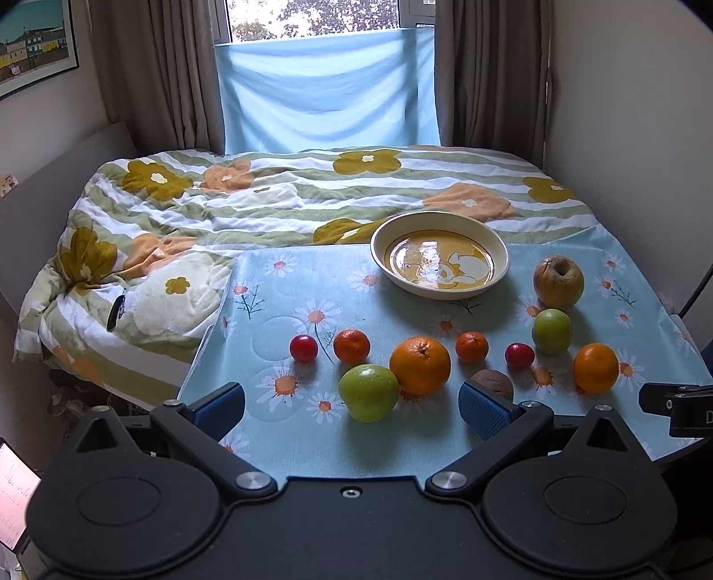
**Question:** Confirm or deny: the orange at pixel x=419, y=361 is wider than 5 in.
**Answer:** No

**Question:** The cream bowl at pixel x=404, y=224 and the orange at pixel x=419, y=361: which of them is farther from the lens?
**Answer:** The cream bowl

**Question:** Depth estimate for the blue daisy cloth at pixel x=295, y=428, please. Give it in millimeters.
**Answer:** 306 mm

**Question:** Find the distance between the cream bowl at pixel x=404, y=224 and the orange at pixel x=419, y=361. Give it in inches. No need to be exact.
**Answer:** 11 in

